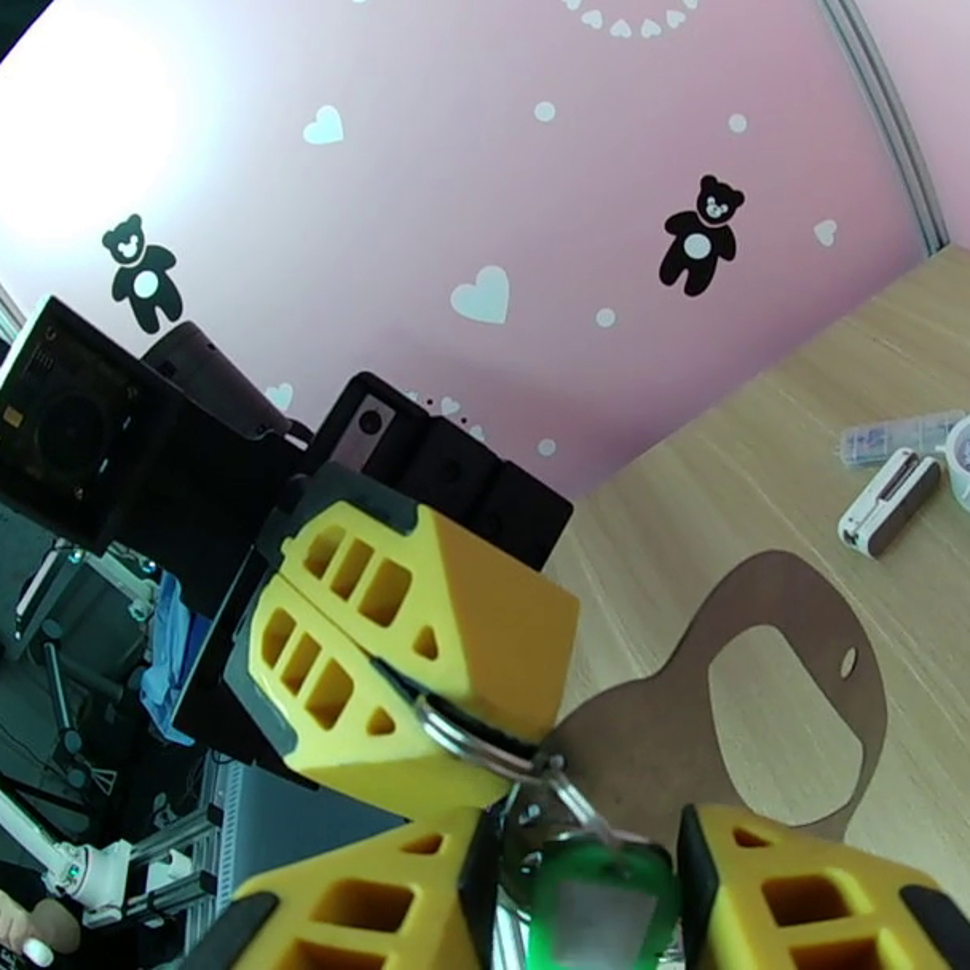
Operator: Where along the depth axis is the key at pixel (595, 910), counting from the camera?
a. 13 centimeters
b. 8 centimeters
Robot: b.
